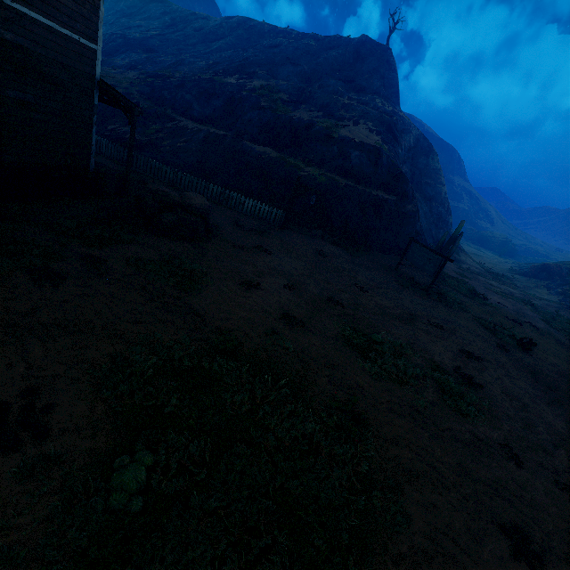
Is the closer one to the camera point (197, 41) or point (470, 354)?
point (470, 354)

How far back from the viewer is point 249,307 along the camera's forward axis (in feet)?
26.0

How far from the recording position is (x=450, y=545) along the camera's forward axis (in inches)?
159

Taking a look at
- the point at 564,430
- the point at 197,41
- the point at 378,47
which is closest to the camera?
the point at 564,430

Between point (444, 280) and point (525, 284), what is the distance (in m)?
21.8

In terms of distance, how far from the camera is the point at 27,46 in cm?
765

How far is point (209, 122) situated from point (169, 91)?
5034 mm

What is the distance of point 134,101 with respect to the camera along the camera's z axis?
25.0 meters

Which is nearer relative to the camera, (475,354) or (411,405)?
(411,405)

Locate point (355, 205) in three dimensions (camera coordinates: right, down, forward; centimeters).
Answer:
(484, -545, 1948)

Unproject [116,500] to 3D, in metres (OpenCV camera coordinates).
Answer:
(-1.82, 2.33, 3.08)

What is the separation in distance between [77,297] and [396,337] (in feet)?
29.0

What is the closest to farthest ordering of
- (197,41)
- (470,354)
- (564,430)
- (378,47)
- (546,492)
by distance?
(546,492) → (564,430) → (470,354) → (378,47) → (197,41)

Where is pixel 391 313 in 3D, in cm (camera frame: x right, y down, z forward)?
(418, 110, 1120)

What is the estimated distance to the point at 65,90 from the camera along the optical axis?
898 cm

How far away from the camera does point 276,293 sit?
917cm

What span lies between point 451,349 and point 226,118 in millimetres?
26422

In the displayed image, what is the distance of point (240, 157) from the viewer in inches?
772

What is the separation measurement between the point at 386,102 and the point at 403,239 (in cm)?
2296

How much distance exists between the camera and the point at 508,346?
12.3 m

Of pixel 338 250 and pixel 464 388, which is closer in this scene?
pixel 464 388

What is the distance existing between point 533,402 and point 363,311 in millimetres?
5583

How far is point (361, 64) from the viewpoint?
3712 centimetres
